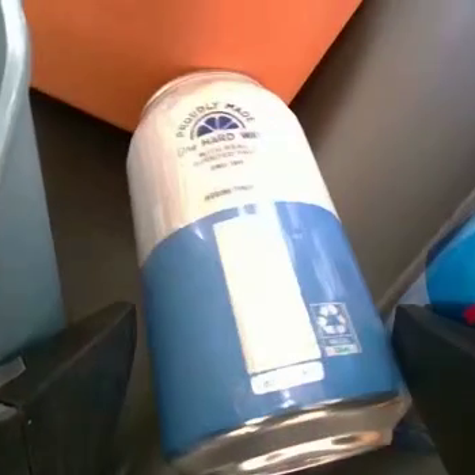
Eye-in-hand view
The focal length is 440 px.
Input: Say the depth of the blue-and-white soda can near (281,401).
A: 4.6 cm B: 9.0 cm
Output: B: 9.0 cm
Input: In tool terms, how much left/right and up/down until the tool tip points at the blue-and-white soda can?
Output: Right 0.1 cm; down 0.5 cm.
